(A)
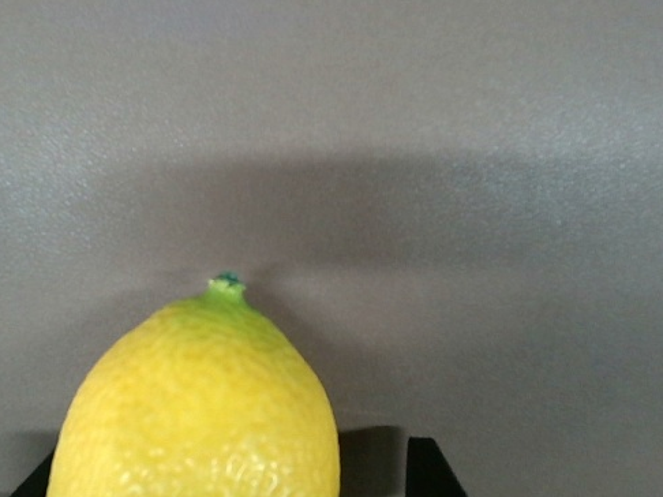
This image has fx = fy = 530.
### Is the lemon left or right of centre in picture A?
left

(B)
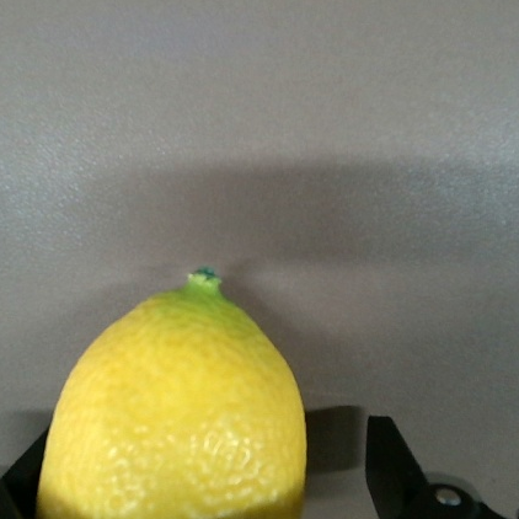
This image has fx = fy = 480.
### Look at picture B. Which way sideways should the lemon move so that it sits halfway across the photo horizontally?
right

